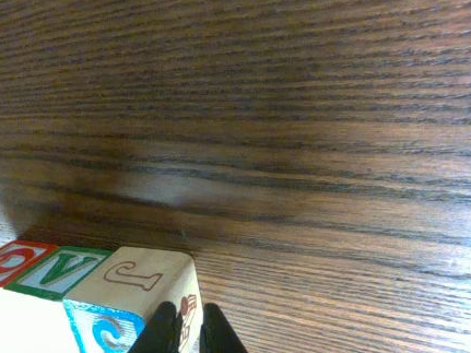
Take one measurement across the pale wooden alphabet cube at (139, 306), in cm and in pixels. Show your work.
True size ≈ 4.1 cm
Endpoints: (70, 322), (199, 293)
Size in pixels = sqrt((199 - 70)^2 + (322 - 293)^2) = 132 px
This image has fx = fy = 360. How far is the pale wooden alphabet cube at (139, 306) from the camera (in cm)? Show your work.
Distance = focal length * true size / size in pixels = 360 * 4.1 / 132 = 11.2 cm
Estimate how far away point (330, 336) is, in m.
0.104
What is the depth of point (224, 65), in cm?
8.8
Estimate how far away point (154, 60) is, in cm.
9.6
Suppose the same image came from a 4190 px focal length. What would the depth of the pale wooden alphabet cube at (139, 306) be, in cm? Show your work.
Distance = focal length * true size / size in pixels = 4190 * 4.1 / 132 = 130.1 cm
